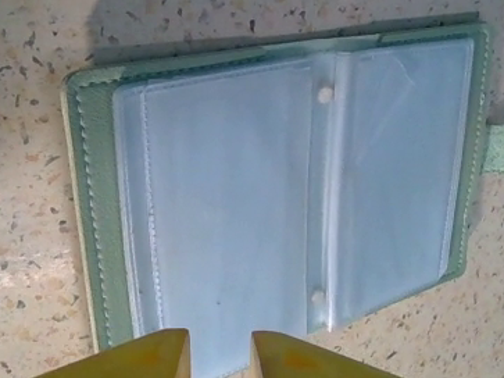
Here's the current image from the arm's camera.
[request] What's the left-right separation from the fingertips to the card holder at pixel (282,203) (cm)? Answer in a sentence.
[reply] The lateral move that lines the hand up with the card holder at pixel (282,203) is 1.8 centimeters right.
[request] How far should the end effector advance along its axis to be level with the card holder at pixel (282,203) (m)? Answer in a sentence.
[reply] The approach depth from the fingertips to the card holder at pixel (282,203) is about 0.072 meters.
